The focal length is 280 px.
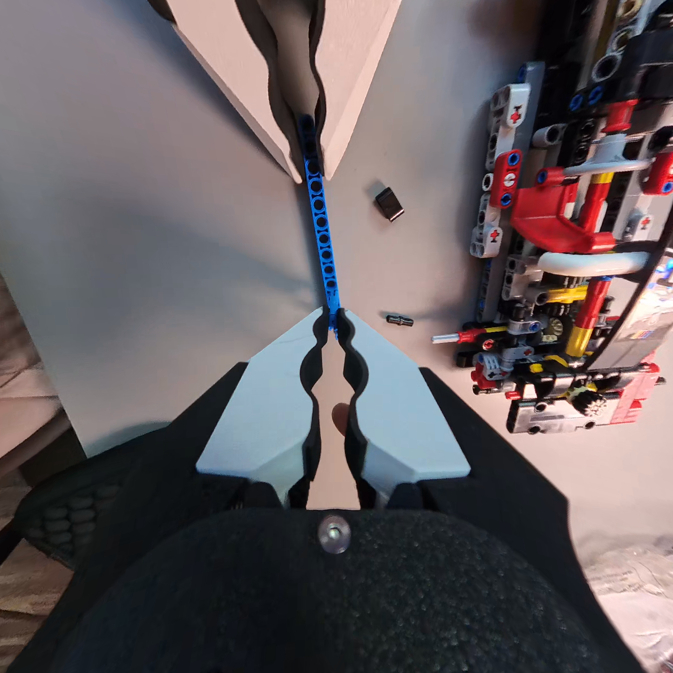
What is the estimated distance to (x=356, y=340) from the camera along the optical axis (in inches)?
4.22

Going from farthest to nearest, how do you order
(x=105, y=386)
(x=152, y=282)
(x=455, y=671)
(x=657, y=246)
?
(x=105, y=386) → (x=152, y=282) → (x=657, y=246) → (x=455, y=671)

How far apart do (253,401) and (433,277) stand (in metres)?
0.129

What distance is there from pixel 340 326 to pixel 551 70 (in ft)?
0.458

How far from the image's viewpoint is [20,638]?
1563 mm

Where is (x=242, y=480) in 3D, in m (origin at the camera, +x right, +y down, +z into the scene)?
(-0.021, 0.032, 0.062)

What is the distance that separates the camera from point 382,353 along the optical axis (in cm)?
10.1

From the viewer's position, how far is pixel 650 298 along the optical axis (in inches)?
4.15

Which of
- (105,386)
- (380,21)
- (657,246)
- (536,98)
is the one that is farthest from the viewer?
(105,386)

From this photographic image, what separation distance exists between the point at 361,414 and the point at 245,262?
11.3 centimetres

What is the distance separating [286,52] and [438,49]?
6.5 centimetres

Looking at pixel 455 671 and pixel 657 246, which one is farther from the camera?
pixel 657 246

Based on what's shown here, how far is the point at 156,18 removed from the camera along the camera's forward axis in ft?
0.363

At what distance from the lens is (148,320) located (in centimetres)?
16.3

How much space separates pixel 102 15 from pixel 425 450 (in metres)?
0.192

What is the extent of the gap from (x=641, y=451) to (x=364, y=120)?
1.141 feet

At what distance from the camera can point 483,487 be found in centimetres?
6.1

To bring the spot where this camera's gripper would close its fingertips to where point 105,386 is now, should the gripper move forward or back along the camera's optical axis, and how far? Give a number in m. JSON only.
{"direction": "forward", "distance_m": 0.025}

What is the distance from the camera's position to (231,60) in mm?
86

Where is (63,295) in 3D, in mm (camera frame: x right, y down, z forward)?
(-147, -22, 152)

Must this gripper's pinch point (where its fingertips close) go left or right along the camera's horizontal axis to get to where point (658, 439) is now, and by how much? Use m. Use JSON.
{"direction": "right", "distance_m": 0.279}

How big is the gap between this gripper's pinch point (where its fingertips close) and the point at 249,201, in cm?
7.0

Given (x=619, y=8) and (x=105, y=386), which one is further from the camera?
(x=105, y=386)

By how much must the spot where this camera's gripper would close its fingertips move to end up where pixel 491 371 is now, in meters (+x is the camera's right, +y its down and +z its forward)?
(0.093, 0.035, 0.017)

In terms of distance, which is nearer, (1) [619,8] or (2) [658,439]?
(1) [619,8]

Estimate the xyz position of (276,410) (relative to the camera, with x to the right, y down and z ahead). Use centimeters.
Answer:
(-1.7, 2.1, 7.8)

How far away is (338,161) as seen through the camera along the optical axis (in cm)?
12.4
